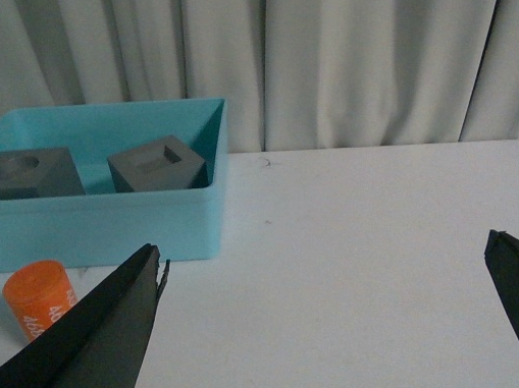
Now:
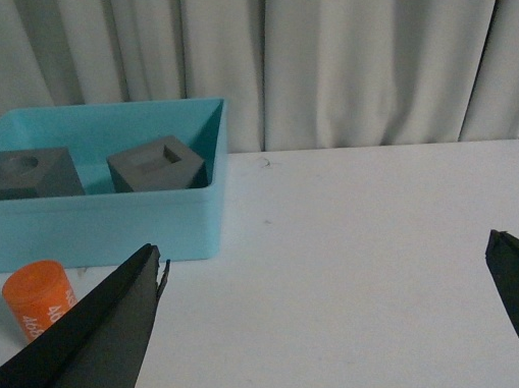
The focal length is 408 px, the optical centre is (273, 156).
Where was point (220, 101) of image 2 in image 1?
[221, 101]
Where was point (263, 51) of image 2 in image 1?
[264, 51]
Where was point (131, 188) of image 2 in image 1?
[131, 188]
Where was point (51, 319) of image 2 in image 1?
[52, 319]
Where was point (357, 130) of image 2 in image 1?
[358, 130]
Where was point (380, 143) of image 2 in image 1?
[381, 143]
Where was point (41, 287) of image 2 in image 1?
[42, 287]
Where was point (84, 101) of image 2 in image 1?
[84, 101]
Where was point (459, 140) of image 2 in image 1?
[460, 140]
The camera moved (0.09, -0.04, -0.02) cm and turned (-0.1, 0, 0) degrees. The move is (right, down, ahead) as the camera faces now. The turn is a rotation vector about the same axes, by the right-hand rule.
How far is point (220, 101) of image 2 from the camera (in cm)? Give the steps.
Match in image 1: (221, 101)
Lens distortion: small
Corrected for the turn = (221, 101) rotated by (0.1, 0, 0) degrees = (221, 100)
Parallax in x = 221 - 220 = 1 px, too small to triangulate
Depth ≈ 59.4 cm
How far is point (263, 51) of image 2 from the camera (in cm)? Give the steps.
Match in image 1: (264, 51)
Lens distortion: small
Corrected for the turn = (264, 51) rotated by (0.1, 0, 0) degrees = (264, 50)
Parallax in x = 264 - 263 = 1 px, too small to triangulate
Depth ≈ 57.5 cm
